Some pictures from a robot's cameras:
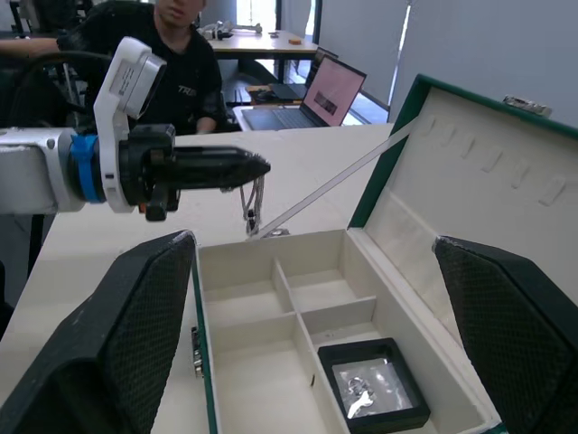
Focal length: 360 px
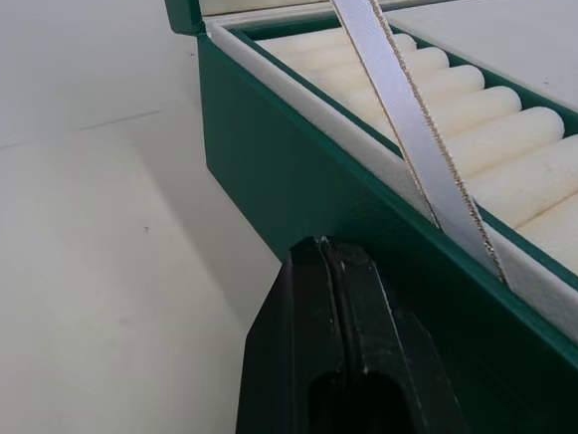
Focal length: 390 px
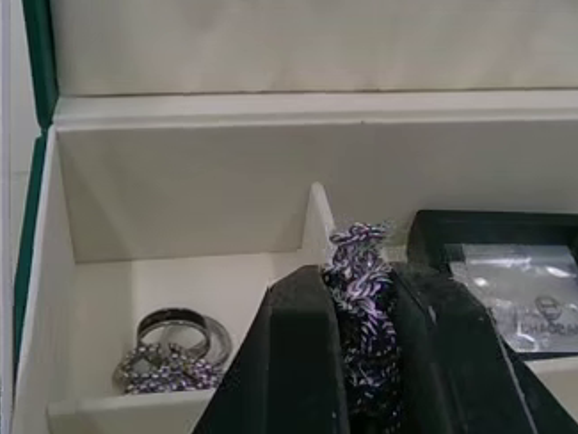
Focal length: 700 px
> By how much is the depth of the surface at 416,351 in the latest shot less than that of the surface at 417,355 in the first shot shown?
0.204 m
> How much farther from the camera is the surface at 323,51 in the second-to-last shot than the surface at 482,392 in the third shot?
0.062 m
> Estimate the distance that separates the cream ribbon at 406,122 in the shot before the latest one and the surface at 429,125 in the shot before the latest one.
0.004 m
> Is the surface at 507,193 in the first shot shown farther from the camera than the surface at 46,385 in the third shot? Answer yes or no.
yes
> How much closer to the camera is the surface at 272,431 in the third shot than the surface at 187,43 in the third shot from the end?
1.010 m
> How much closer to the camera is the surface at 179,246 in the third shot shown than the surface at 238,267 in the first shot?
0.128 m
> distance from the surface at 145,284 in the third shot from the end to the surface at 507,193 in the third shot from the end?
0.259 m
